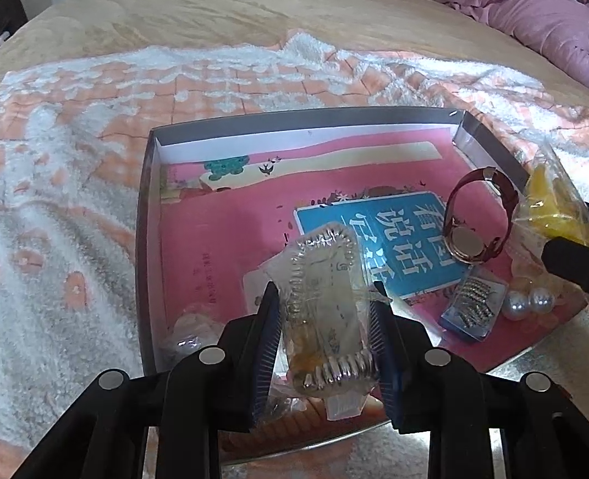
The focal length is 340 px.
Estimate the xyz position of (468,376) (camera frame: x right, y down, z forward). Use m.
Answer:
(0.041, 0.034, 0.069)

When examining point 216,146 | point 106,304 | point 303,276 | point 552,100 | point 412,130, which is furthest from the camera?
point 552,100

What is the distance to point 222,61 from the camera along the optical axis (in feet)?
1.311

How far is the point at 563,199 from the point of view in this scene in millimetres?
115

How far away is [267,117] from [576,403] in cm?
32.6

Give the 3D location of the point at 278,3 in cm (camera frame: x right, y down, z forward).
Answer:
(-5.0, -54.5, 64.9)

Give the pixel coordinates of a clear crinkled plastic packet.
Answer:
(324,302)

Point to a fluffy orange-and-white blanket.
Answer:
[21, 219]

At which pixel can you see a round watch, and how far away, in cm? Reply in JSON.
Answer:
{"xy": [480, 214], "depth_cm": 26.1}

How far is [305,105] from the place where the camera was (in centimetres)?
34.1

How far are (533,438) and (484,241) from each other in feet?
0.728

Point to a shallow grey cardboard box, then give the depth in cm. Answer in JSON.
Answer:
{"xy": [148, 214], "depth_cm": 20.1}

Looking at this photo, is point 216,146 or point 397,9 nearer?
point 216,146

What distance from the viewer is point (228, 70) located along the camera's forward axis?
0.383 meters

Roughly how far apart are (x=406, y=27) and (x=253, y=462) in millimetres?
806

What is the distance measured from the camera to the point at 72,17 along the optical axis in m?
0.594

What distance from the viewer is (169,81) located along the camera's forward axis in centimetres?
35.5

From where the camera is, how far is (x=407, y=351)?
83mm

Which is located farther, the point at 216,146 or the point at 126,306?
the point at 216,146

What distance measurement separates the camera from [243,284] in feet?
0.651

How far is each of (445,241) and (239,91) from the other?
269 millimetres
